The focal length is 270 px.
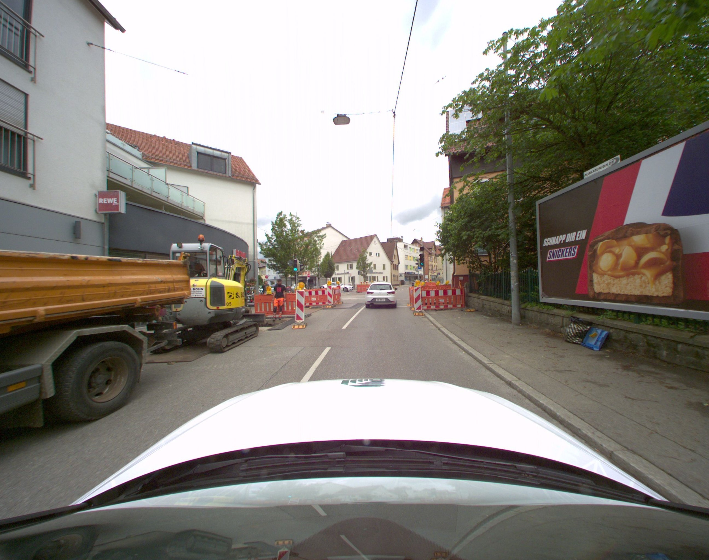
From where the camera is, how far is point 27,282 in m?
2.44

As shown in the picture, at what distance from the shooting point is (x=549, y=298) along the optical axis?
7020 mm

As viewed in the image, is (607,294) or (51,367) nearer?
(51,367)

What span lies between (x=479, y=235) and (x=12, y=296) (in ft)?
31.0

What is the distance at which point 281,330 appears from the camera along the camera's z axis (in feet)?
28.2

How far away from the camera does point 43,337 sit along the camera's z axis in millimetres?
2890

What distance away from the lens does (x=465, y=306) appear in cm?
1288

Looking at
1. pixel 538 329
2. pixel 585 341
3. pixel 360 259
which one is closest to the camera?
pixel 585 341

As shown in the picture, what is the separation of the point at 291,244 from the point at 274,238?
1.73 m

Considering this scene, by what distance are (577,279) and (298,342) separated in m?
6.76

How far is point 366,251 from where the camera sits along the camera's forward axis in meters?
48.5

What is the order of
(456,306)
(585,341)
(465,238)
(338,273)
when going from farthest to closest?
1. (338,273)
2. (456,306)
3. (465,238)
4. (585,341)

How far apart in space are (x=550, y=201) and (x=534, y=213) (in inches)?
34.7

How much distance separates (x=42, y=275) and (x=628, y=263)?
8.36 meters

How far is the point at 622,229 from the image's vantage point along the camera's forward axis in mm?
4962

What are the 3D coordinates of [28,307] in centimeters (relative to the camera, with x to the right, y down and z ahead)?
(-307, 27, 245)

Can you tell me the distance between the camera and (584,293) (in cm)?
590

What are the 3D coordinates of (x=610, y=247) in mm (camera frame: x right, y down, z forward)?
(4951, -611, 5233)

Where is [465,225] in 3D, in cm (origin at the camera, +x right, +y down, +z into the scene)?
(346, -171, 864)

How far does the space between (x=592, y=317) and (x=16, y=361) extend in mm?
8986

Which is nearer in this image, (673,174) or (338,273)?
(673,174)

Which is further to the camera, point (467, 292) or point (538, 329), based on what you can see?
point (467, 292)

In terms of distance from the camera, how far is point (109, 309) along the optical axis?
330 centimetres
